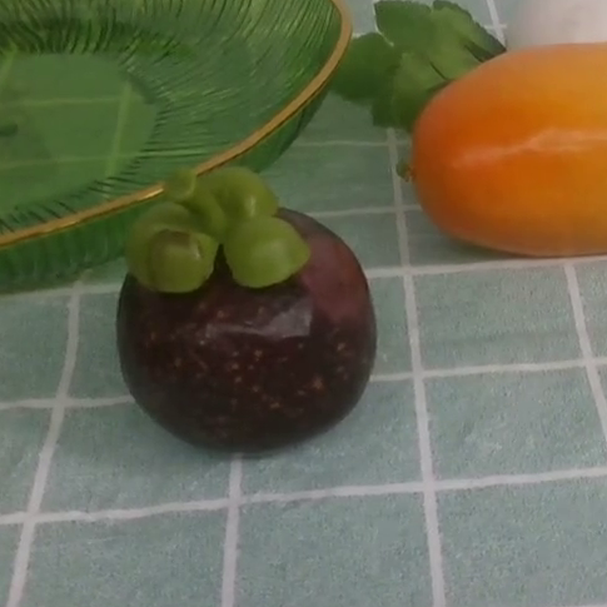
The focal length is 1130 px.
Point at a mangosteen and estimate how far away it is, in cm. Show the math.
Location: (248, 334)
Opposite edges: (129, 239), (352, 409)
Size in the image = sqrt((352 - 129)**2 + (409 - 239)**2) = 280 px
Real size ~ 6.6 cm
Depth = focal length * real size / size in the image = 1130 * 6.6 / 280 = 26.6 cm
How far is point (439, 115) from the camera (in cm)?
32.9
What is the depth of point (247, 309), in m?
0.261
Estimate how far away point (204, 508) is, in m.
0.277
